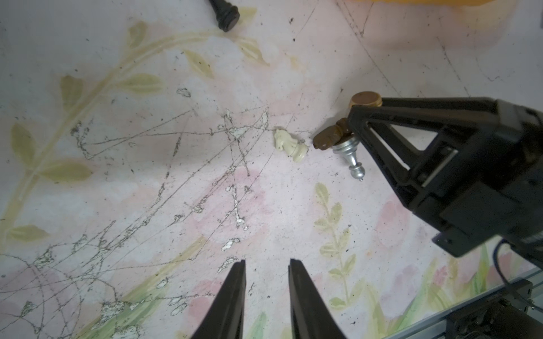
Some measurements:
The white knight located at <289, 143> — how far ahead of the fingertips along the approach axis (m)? 0.097 m along the approach axis.
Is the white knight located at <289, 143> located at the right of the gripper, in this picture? yes
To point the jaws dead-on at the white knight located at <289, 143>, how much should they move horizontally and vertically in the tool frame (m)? You'd move 0.019 m to the right and 0.028 m up.
